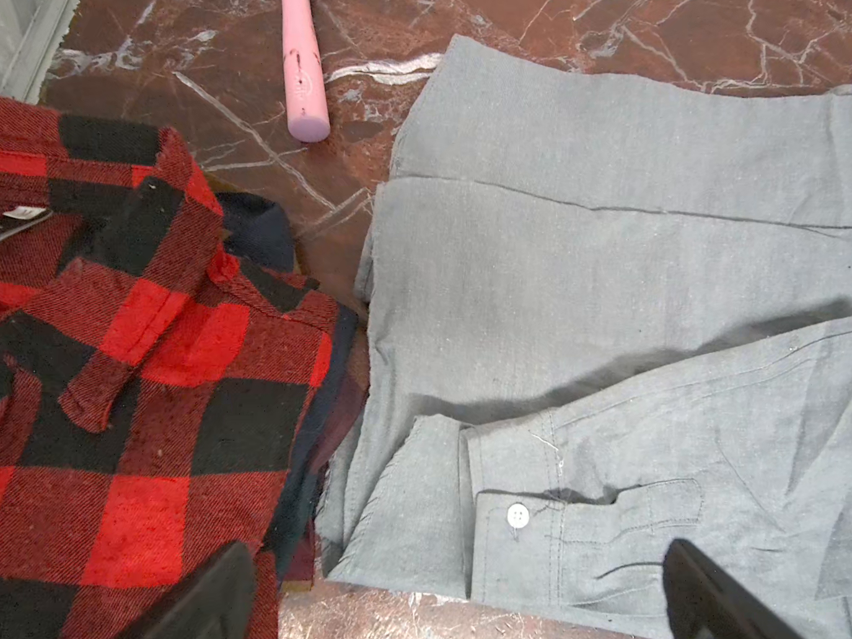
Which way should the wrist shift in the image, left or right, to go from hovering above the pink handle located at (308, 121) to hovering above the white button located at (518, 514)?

right

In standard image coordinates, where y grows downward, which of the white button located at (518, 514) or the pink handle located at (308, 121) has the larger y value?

the white button

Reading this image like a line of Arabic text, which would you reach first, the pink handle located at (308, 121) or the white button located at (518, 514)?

the white button

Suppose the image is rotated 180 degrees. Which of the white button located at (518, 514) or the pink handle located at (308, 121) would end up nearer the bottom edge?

the pink handle

